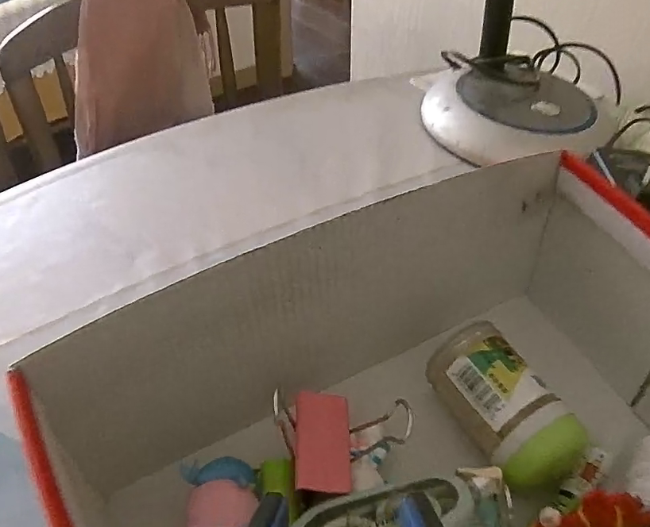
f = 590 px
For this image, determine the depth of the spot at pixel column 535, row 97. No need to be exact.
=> 48 centimetres
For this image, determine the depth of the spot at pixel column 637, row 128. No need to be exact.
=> 50 centimetres
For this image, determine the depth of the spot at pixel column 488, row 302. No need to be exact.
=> 33 centimetres
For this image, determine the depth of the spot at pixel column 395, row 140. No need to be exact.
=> 48 centimetres
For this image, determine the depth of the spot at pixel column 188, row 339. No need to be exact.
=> 23 centimetres
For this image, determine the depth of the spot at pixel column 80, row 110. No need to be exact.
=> 85 centimetres
